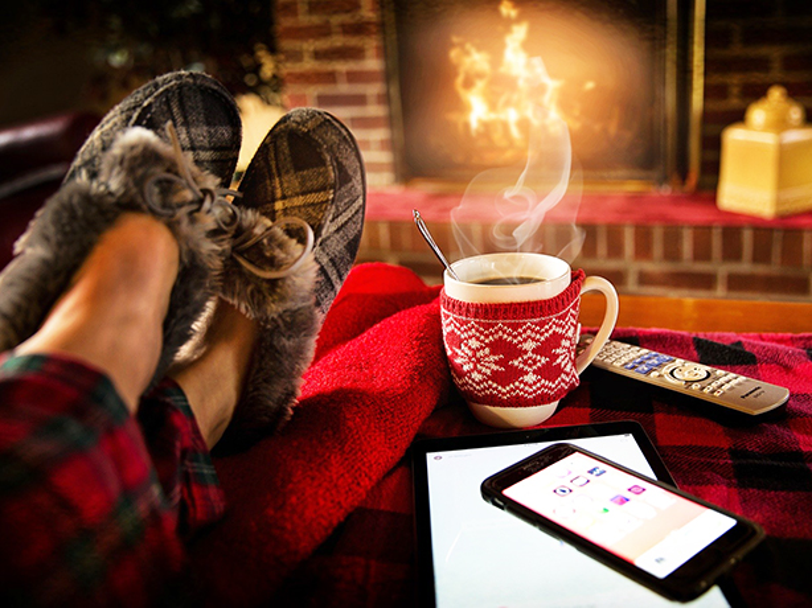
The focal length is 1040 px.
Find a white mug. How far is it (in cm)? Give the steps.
Position in the image: (519, 333)
Opposite edges: (497, 426), (534, 254)
Size in the image = sqrt((534 - 497)**2 + (426 - 254)**2) = 176 px
True size ~ 10.7 cm
Depth = focal length * true size / size in the image = 1040 * 10.7 / 176 = 63.2 cm
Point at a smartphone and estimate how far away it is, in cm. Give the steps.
Position in the image: (624, 520)
Opposite edges: (495, 475), (738, 559)
Size in the image = sqrt((738 - 495)**2 + (559 - 475)**2) = 257 px
True size ~ 13.3 cm
Depth = focal length * true size / size in the image = 1040 * 13.3 / 257 = 53.8 cm
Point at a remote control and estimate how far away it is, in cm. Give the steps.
Position in the image: (687, 377)
Opposite edges: (578, 345), (782, 403)
Size in the image = sqrt((782 - 578)**2 + (403 - 345)**2) = 212 px
True size ~ 13.8 cm
Depth = focal length * true size / size in the image = 1040 * 13.8 / 212 = 67.7 cm
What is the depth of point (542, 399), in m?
0.640
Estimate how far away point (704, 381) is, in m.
0.670
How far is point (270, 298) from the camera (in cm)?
64.2
